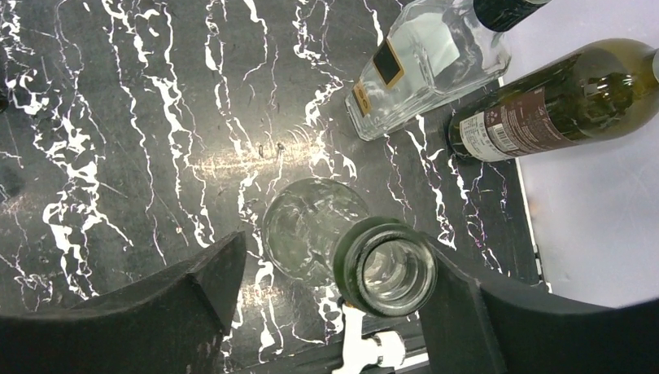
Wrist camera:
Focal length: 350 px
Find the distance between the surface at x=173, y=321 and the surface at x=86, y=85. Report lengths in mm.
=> 383
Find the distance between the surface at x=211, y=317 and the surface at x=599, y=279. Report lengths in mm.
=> 439
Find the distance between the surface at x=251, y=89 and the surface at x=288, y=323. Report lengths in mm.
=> 265
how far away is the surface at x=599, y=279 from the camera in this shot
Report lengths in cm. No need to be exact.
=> 38
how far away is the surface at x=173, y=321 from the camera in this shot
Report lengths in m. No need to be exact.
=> 0.08
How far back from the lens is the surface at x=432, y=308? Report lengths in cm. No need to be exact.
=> 12
